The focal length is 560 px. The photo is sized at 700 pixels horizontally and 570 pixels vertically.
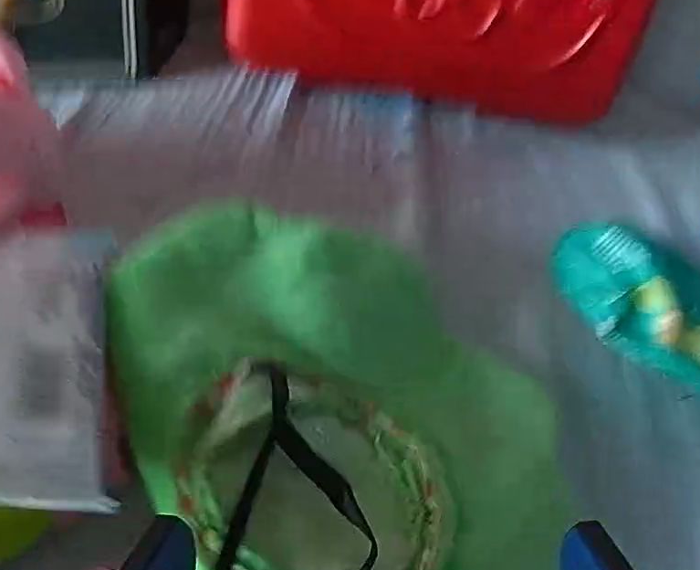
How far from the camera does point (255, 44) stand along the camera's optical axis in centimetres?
35.6

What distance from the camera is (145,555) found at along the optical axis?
85 mm

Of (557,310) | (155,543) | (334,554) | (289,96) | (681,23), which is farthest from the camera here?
(681,23)

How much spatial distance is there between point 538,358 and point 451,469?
3.44 inches

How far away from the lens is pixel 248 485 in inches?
6.50

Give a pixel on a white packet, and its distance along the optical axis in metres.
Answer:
(18,387), 0.152 metres

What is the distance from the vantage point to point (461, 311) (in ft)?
0.884

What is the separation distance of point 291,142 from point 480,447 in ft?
0.741

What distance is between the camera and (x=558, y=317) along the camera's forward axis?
0.278 metres

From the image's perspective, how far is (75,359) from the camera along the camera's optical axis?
167mm

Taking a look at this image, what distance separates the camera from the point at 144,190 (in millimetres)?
302

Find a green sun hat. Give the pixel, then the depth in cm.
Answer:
(337,325), 21.0 cm

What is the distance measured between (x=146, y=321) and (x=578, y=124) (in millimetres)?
348

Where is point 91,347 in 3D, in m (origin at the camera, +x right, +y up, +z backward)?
(-0.087, -0.018, -0.174)

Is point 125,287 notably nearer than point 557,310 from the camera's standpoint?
Yes

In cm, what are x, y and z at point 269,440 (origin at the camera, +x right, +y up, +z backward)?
(-2.7, -5.0, -17.7)

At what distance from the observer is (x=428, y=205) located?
32.3 centimetres

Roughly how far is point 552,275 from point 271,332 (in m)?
0.172

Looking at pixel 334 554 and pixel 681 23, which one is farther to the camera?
pixel 681 23
